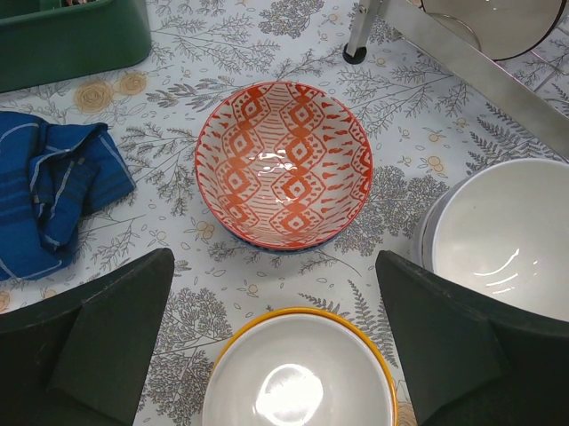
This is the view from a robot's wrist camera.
Of the point at <347, 235> and the point at <284, 45>, which is a longer way from the camera?
a: the point at <284, 45> b: the point at <347, 235>
a: the point at <284, 45>

What depth would a depth sensor at the camera report for the point at <390, 61>?
a: 746 mm b: 165 mm c: 1587 mm d: 351 mm
d: 351 mm

I want to know how far the point at <133, 96> is from the camera.
a: 505 mm b: 238 mm c: 735 mm d: 346 mm
d: 346 mm

Farther one, the point at <67, 351> or the point at <543, 106>?
a: the point at <67, 351> b: the point at <543, 106>
b: the point at <543, 106>

Let me know the depth of the point at <473, 228>.
a: 740 mm b: 166 mm c: 273 mm d: 449 mm
c: 273 mm

What distance separates the point at <543, 106> from the point at <473, 228>?
a: 471 mm b: 101 mm c: 1016 mm d: 218 mm
b: 101 mm

What is the direct line distance between the point at <284, 45> and the point at <390, 61>?
a: 110 mm b: 54 mm c: 77 mm d: 38 mm
a: 110 mm

